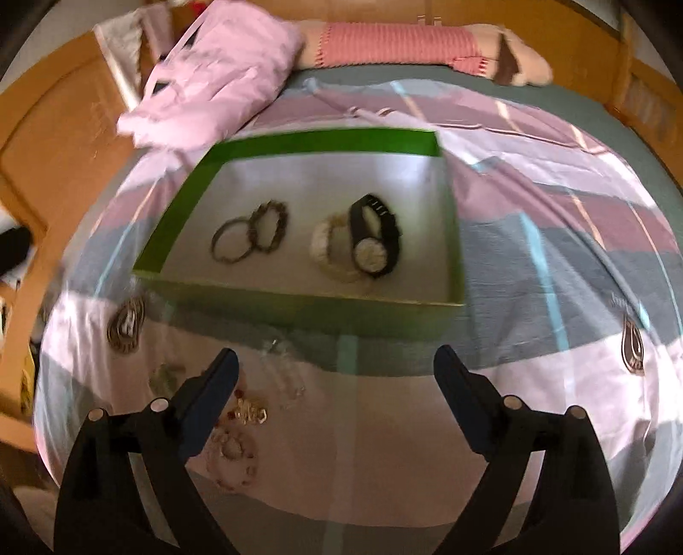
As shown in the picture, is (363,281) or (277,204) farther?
(277,204)

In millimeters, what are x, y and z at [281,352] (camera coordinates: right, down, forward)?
(-48, 62, 211)

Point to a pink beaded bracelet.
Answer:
[235, 463]

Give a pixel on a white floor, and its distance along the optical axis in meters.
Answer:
(306, 185), 0.314 meters

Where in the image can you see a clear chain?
[286, 376]

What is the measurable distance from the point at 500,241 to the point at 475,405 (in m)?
0.225

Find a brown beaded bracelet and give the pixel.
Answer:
(269, 226)

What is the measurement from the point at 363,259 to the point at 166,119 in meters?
0.507

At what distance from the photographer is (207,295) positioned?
7.43 inches

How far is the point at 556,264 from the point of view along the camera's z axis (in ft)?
0.671

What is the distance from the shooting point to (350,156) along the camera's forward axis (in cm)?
28.4

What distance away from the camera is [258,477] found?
0.514 ft

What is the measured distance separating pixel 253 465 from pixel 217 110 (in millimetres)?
559

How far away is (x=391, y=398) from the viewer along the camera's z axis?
181 millimetres

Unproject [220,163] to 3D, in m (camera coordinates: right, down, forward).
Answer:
(-0.157, -0.153, 0.301)

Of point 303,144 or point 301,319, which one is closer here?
point 301,319

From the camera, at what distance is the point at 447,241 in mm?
197

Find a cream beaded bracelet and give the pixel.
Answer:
(324, 256)

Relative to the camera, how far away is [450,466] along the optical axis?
0.145m

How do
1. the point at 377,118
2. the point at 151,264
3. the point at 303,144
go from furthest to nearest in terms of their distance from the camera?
the point at 377,118 → the point at 303,144 → the point at 151,264

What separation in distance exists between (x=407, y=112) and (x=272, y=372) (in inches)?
18.82

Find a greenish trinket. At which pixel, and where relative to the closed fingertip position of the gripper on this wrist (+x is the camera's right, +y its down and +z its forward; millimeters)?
(167, 376), offset (-171, 61, 79)

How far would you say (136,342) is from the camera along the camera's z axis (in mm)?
231
